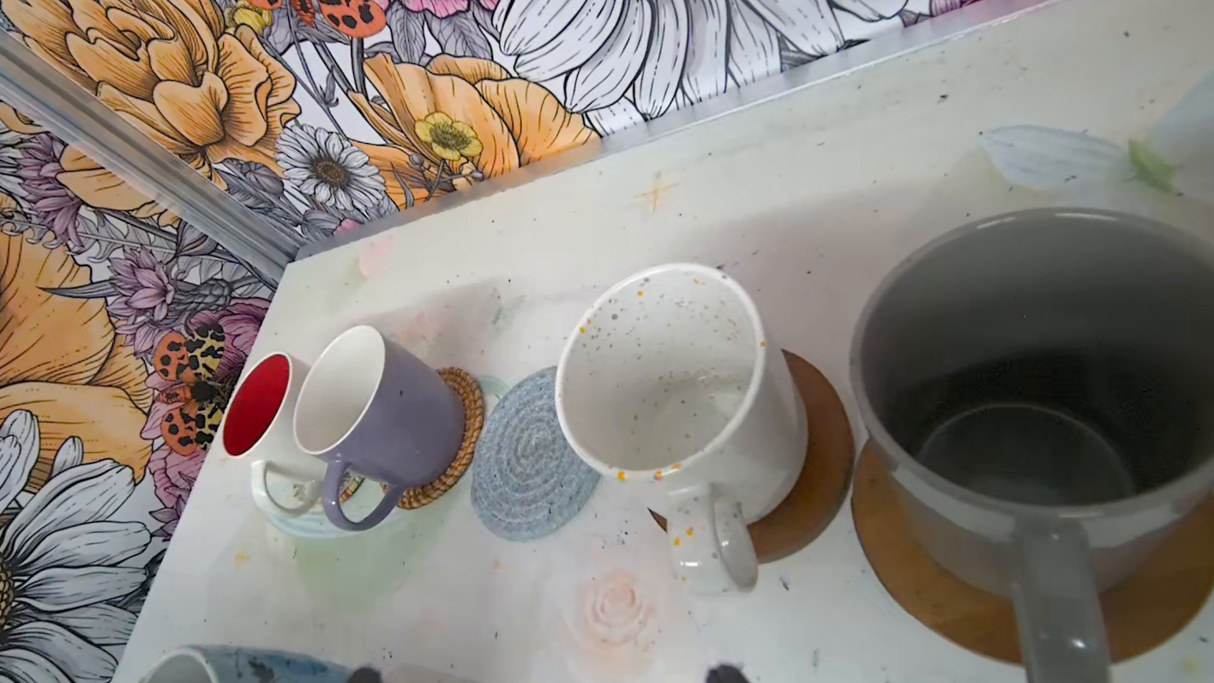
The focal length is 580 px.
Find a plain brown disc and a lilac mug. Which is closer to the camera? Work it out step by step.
Plain brown disc: at (807, 512), depth ~ 26.6 cm
Lilac mug: at (378, 412), depth ~ 35.7 cm
Compare the depths: 26.6 < 35.7
Answer: plain brown disc
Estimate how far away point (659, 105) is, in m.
0.476
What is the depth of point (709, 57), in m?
0.431
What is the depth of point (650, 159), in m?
0.442
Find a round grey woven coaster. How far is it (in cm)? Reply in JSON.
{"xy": [532, 480], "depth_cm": 36.8}
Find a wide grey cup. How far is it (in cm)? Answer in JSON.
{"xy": [1069, 358], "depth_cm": 19.6}
